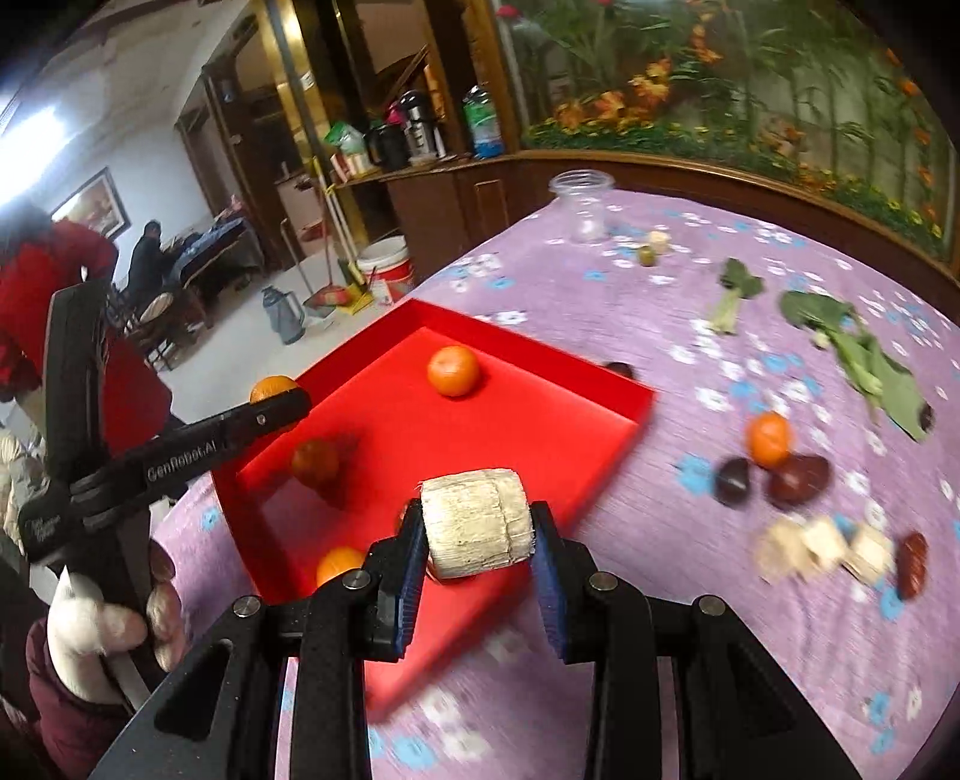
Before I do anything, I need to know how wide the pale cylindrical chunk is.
About 1.2 inches, judging by the image.
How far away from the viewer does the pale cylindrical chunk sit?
Approximately 4.0 inches.
